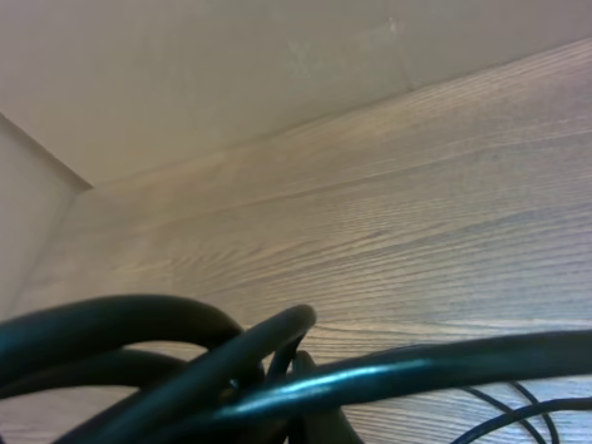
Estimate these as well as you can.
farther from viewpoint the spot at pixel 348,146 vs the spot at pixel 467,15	The spot at pixel 348,146
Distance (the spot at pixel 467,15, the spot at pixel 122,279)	68.3 cm
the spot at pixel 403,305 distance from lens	43.8 cm
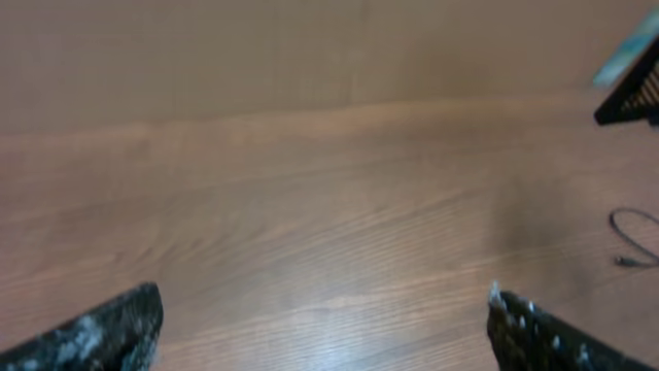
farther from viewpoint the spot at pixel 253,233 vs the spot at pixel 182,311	The spot at pixel 253,233
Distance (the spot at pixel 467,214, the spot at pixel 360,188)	17.5 cm
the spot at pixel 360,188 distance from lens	53.8 cm
